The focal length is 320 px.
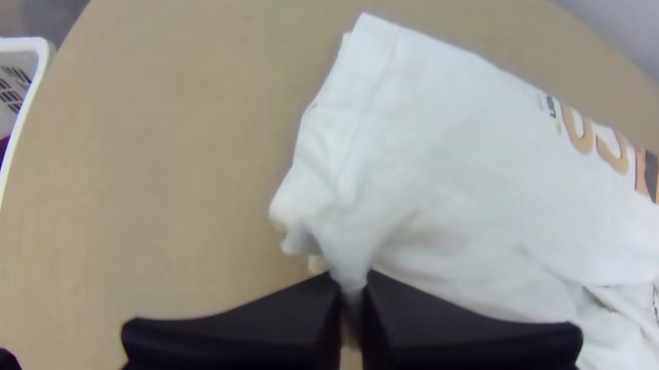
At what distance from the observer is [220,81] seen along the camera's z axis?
0.686ft

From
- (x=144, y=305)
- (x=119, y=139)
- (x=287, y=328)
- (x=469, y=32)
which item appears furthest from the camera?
(x=469, y=32)

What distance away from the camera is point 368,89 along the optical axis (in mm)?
183

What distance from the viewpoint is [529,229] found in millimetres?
194

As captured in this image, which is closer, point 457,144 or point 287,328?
point 287,328

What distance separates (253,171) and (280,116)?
0.134 ft

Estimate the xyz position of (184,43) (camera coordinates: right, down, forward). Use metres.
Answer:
(-0.113, -0.109, 0.213)

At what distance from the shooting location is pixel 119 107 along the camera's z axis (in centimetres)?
19.7

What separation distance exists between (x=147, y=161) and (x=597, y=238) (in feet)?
1.17

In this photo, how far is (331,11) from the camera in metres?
0.23

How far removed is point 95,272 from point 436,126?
0.808 feet

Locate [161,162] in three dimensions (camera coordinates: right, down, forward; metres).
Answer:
(-0.112, -0.015, 0.193)

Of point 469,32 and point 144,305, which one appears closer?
point 144,305

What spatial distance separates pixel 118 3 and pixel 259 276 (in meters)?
0.28

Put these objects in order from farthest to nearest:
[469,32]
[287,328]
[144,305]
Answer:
[469,32], [144,305], [287,328]

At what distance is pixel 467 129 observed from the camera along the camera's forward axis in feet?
0.64

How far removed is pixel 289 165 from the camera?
20.2 cm

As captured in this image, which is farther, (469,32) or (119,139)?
(469,32)

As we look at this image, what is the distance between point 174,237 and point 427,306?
169mm

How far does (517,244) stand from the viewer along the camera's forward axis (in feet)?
0.62

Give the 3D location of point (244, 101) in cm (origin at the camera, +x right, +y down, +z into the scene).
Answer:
(-5.8, -5.7, 20.8)

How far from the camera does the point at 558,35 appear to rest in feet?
0.88

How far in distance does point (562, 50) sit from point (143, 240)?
1.400 feet
